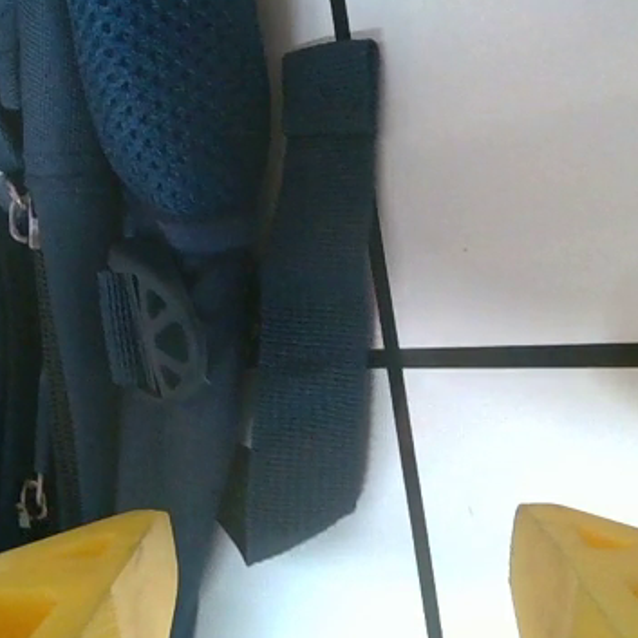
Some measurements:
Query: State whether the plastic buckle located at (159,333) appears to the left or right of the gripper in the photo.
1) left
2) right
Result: 1
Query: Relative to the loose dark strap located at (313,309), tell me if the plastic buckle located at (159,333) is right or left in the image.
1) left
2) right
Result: 1
